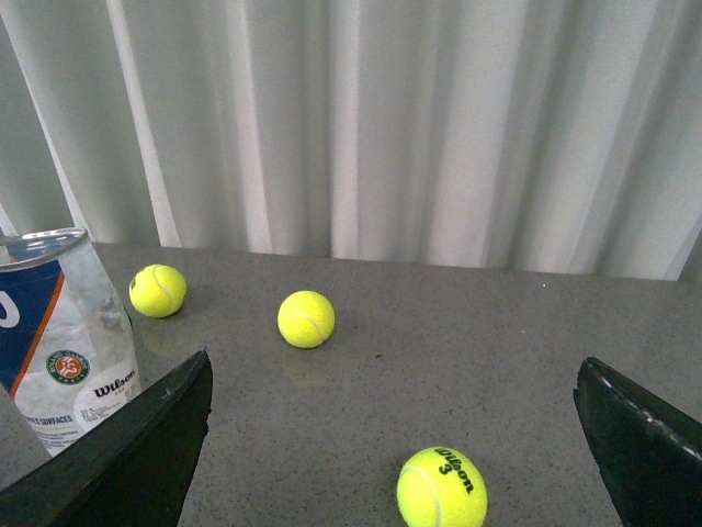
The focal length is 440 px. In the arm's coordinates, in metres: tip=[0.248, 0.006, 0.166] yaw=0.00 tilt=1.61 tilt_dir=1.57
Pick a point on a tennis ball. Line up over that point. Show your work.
Tennis ball: pixel (442, 488)
Where the gripper would land: below the image
Offset right in the image ≈ 0.051 m
Offset up in the image ≈ 0.116 m
Image right, in the arm's axes = (cos(yaw), sin(yaw)) = (cos(0.00), sin(0.00)) = (1.000, 0.000)
Image up, in the arm's axes = (-sin(yaw), cos(yaw)) = (0.000, 1.000)
Move = offset right · image right + offset up · image up = 0.051 · (1.000, 0.000) + 0.116 · (0.000, 1.000) = (0.051, 0.116) m
Goal = tip + move = (0.248, 0.006) + (0.051, 0.116) = (0.299, 0.122) m
Distance to move = √(0.051² + 0.116²) = 0.127 m
Lined up to begin with (within 0.02 m)? 0.127 ≥ 0.02, so no
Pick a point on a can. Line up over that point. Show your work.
Can: pixel (63, 336)
Where the gripper would land: below the image
Offset right in the image ≈ -0.202 m
Offset up in the image ≈ 0.155 m
Image right, in the arm's axes = (cos(yaw), sin(yaw)) = (cos(0.00), sin(0.00)) = (1.000, 0.000)
Image up, in the arm's axes = (-sin(yaw), cos(yaw)) = (0.000, 1.000)
Move = offset right · image right + offset up · image up = -0.202 · (1.000, 0.000) + 0.155 · (0.000, 1.000) = (-0.202, 0.155) m
Goal = tip + move = (0.248, 0.006) + (-0.202, 0.155) = (0.046, 0.161) m
Distance to move = √((-0.202)² + 0.155²) = 0.255 m
Lined up to begin with (within 0.02 m)? 0.255 ≥ 0.02, so no
